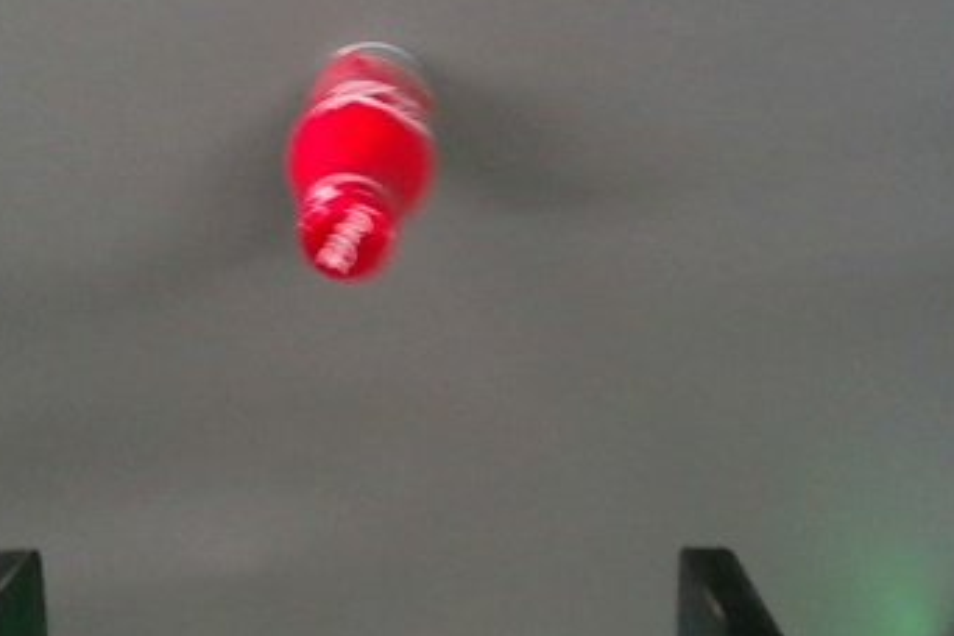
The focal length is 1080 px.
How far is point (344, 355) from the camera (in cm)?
54.7
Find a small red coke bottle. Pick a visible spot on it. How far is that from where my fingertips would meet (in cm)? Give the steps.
Where the fingertips would meet: at (349, 569), depth: about 15.5 cm
Small red coke bottle: at (364, 149), depth: about 37.3 cm
Forward = object depth - fingertip depth = 37.3 - 15.5 = 21.8 cm
Right of the fingertips: about -0.9 cm
Down from the fingertips: about -7.1 cm
Total distance = sqrt(forward^2 + right^2 + down^2) = sqrt(21.8^2 + (-0.9)^2 + (-7.1)^2) = 22.9 cm
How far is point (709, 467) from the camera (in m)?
0.572
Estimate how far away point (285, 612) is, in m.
0.594
